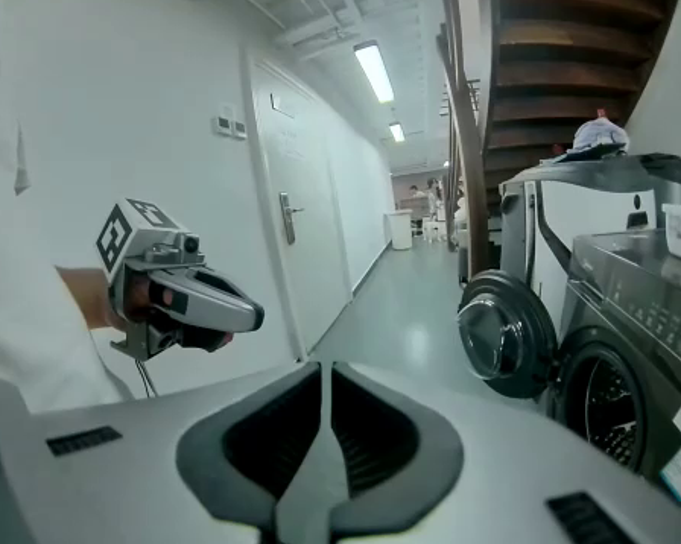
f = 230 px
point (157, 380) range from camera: 622 mm.
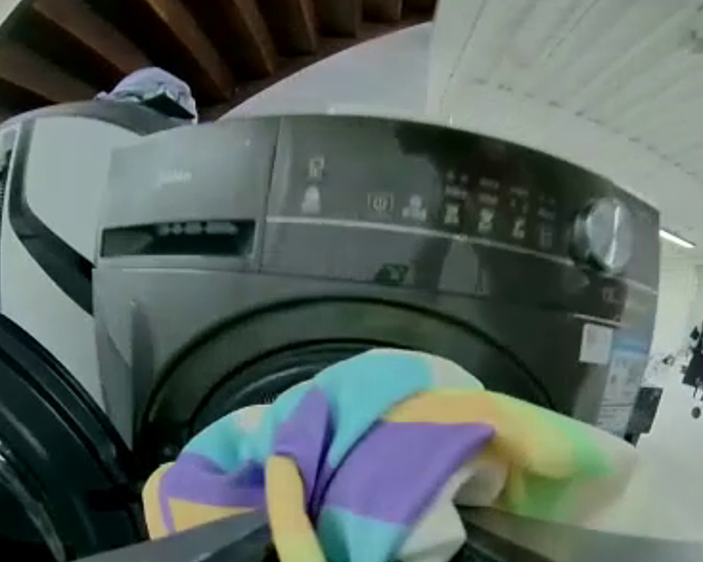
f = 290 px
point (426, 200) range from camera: 222 mm.
